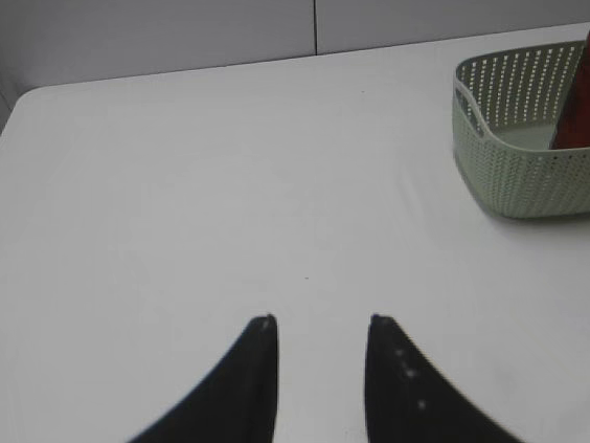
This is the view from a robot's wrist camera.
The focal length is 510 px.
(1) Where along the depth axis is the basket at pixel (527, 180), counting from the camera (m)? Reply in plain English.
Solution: Somewhere near 0.394 meters.
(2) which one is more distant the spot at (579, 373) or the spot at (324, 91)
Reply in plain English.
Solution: the spot at (324, 91)
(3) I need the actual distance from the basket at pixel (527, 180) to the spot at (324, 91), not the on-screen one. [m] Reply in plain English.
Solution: Best guess: 0.289 meters.
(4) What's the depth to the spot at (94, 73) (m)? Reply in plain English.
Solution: 0.665 meters from the camera.
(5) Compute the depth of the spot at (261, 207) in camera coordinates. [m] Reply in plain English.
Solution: Its depth is about 0.477 meters.
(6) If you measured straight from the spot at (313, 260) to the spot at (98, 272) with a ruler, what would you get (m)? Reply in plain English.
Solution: approx 0.177 meters
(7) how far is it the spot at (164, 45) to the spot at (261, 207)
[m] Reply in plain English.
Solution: They're about 0.300 meters apart.
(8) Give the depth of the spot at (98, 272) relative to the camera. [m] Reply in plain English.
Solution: That's 0.432 meters.
